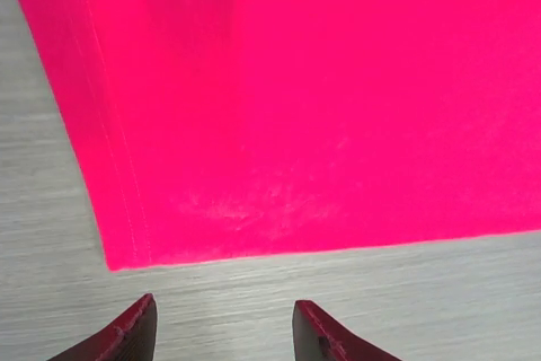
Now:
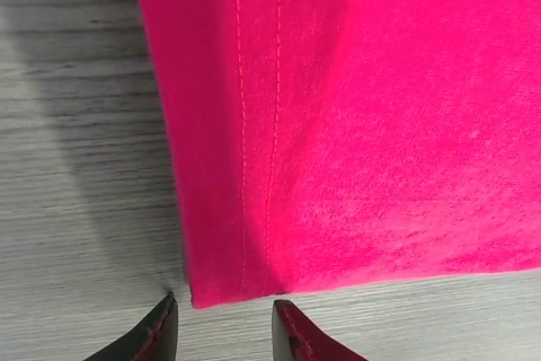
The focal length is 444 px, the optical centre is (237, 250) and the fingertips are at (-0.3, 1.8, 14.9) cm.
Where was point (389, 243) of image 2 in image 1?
[230, 226]
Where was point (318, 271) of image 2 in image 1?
[184, 248]
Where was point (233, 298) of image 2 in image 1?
[132, 264]
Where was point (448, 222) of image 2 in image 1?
[261, 210]
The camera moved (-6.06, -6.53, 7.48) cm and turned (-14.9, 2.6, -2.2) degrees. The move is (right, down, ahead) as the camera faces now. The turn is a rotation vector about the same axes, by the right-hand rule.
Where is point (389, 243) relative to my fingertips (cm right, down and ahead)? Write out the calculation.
Same point in image 1: (230, 226)
Lens distortion: small
Corrected for the turn = (230, 226) rotated by (14.9, -2.6, 2.2) degrees = (212, 105)
Shift in x = 212 − 389 = -177 px
Pixels from centre = 212 − 237 = -25 px
Depth = (focal length × move right − pixels from centre × move ahead) ÷ shift = (444 × (-6.06) − (-25) × 7.48) ÷ (-177) = (-2690.64 − (-187)) ÷ (-177) = -2503.64 ÷ (-177) = 14.1 cm
Right of the camera = (x − centre x) × depth ÷ focal length = (389 − 237) × 14.1 ÷ 444 = 4.8 cm
Down from the camera = (y − centre y) × depth ÷ focal length = (243 − 250) × 14.1 ÷ 444 = -0.2 cm
Offset = (right, down, depth) − fingertips = (4.8, -0.2, 14.1) − (-0.3, 1.8, 14.9) = (5.1, -2.0, -0.8) cm
Between the fingers? no
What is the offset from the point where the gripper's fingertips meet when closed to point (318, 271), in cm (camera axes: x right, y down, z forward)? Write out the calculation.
Same point in image 1: (184, 248)
Lens distortion: small
Corrected for the turn = (184, 248) rotated by (14.9, -2.6, 2.2) degrees = (163, 127)
Shift in x = 163 − 318 = -155 px
Pixels from centre = 163 − 237 = -74 px
Depth = (focal length × move right − pixels from centre × move ahead) ÷ shift = (444 × (-6.06) − (-74) × 7.48) ÷ (-155) = (-2690.64 − (-553.52)) ÷ (-155) = -2137.12 ÷ (-155) = 13.8 cm
Right of the camera = (x − centre x) × depth ÷ focal length = (318 − 237) × 13.8 ÷ 444 = 2.5 cm
Down from the camera = (y − centre y) × depth ÷ focal length = (271 − 250) × 13.8 ÷ 444 = 0.7 cm
Offset = (right, down, depth) − fingertips = (2.5, 0.7, 13.8) − (-0.3, 1.8, 14.9) = (2.8, -1.1, -1.1) cm
Between the fingers? maybe
